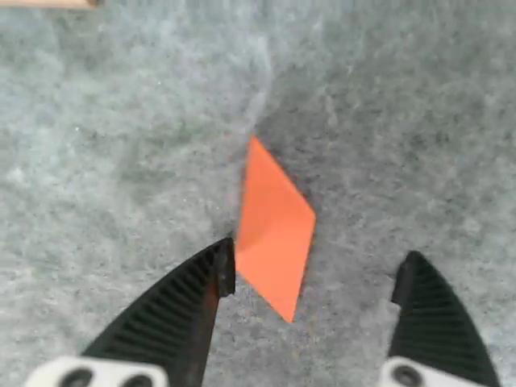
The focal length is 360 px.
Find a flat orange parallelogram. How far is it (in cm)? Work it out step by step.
Location: (275, 239)
Edges: (240, 225), (312, 234)
Size in pixels = √((312 - 240)² + (234 - 225)²) = 73 px
Physical size ≈ 2.7 cm
Distance from the camera = focal length × physical size / size in pixels = 360 × 2.7 / 73 = 13.3 cm
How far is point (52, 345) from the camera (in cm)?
16.0
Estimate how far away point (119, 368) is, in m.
0.07
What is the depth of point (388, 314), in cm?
15.4
